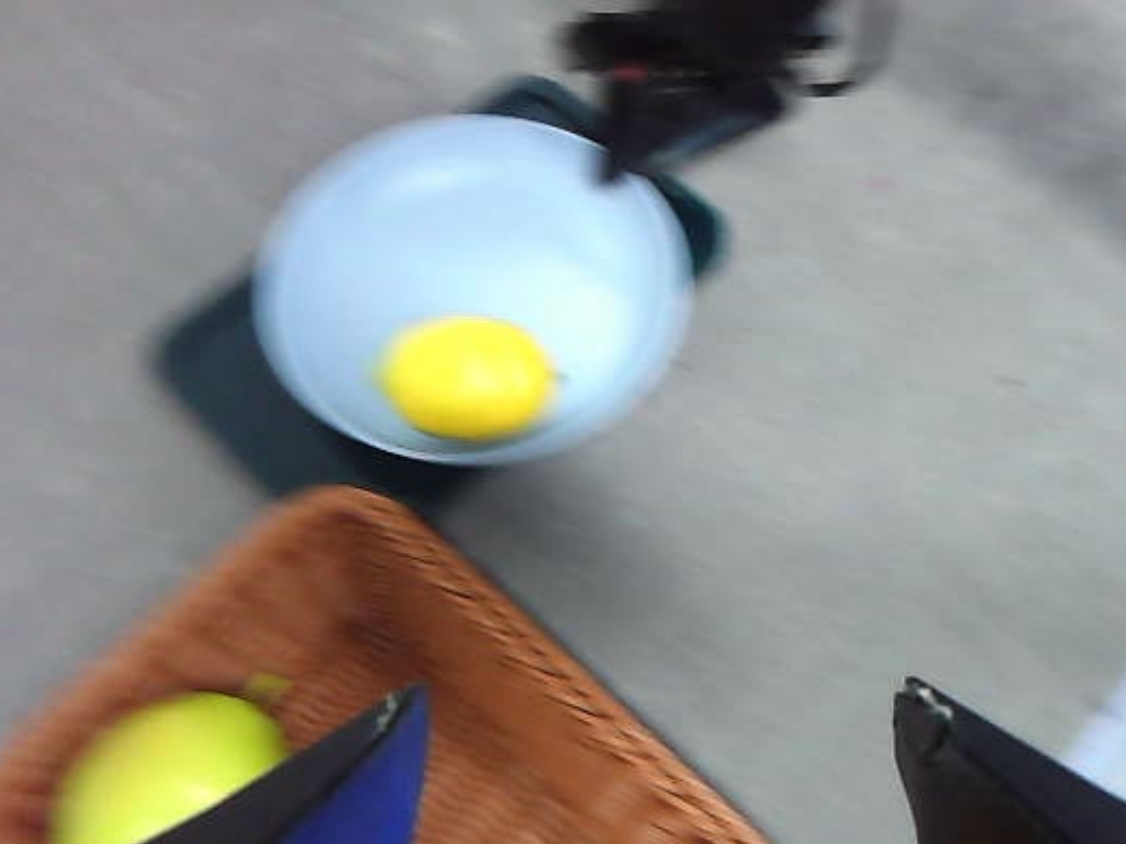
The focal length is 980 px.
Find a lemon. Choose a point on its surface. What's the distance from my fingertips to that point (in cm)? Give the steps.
Where the fingertips would meet: at (672, 753), depth ≈ 12.3 cm
Lemon: at (470, 377), depth ≈ 43.0 cm
Forward = object depth - fingertip depth = 43.0 - 12.3 = 30.7 cm
Right of the fingertips ≈ -8.6 cm
Down from the fingertips ≈ -9.2 cm
Total distance = √(forward² + right² + down²) = √(30.7² + (-8.6)² + (-9.2)²) = 33.2 cm
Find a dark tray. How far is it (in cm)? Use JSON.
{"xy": [220, 388], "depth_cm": 49.3}
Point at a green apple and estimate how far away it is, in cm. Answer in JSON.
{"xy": [156, 771], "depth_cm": 33.9}
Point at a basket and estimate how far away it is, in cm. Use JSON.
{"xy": [522, 819], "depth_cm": 40.6}
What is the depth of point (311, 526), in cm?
40.1
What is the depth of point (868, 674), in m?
0.44
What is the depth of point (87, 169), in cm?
55.4
